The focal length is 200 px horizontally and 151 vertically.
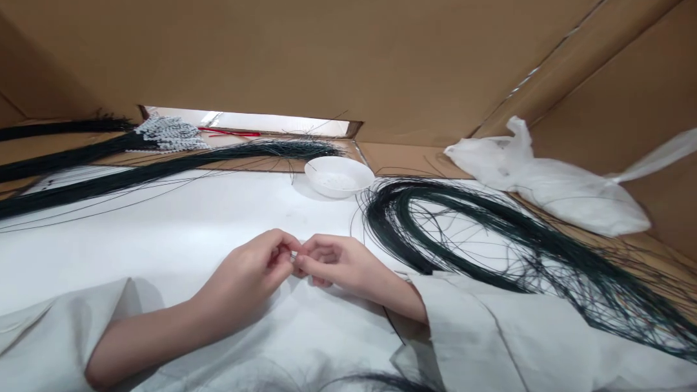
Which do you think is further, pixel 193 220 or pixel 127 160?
pixel 127 160

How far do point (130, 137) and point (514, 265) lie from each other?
67.6cm

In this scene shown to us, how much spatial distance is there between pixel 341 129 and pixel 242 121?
0.278m

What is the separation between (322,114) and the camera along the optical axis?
18.26 inches

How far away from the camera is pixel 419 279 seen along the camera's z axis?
216 millimetres

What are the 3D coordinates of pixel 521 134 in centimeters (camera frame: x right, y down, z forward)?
(31.3, -15.4, 44.2)

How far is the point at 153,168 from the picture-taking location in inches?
11.21

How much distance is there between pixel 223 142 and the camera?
0.395 meters

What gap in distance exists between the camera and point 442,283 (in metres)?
0.224

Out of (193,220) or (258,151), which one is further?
(258,151)

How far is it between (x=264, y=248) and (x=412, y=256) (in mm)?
198

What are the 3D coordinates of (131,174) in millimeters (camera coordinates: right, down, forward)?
(-347, -45, 265)

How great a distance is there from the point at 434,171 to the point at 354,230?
299 millimetres

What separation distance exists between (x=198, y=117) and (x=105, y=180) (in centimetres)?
33.7

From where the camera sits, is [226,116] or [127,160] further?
[226,116]

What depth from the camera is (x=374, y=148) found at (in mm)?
524

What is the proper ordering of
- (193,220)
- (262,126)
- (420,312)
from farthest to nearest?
(262,126), (193,220), (420,312)

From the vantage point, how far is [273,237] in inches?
7.42

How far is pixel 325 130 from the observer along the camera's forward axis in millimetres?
572

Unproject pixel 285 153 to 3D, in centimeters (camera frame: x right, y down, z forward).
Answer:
(-12.7, -11.4, 38.7)

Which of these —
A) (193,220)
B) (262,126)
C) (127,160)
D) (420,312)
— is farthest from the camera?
(262,126)

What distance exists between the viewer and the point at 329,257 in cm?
23.9

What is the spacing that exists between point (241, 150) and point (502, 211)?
513 mm
